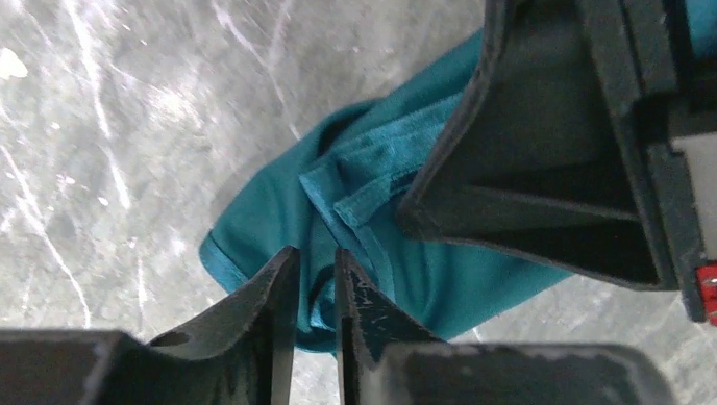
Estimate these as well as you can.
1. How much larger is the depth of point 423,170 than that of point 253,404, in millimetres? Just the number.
66
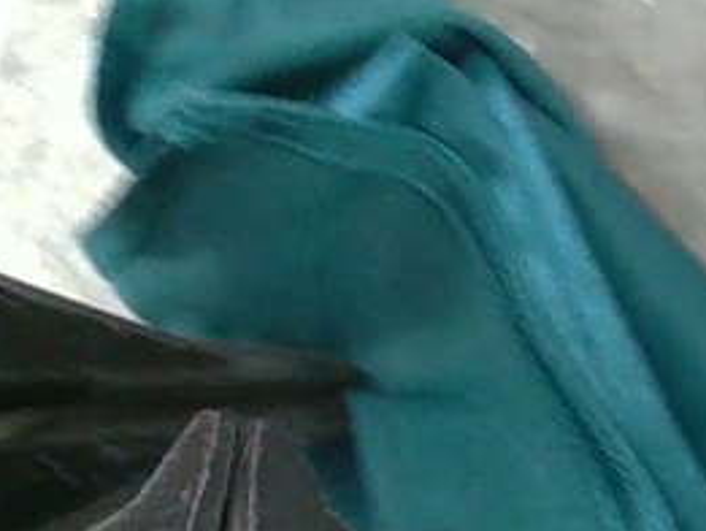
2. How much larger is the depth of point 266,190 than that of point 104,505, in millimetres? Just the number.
40
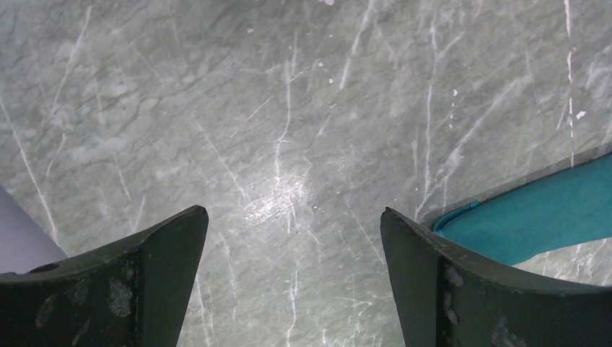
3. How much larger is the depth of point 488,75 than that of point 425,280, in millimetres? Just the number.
175
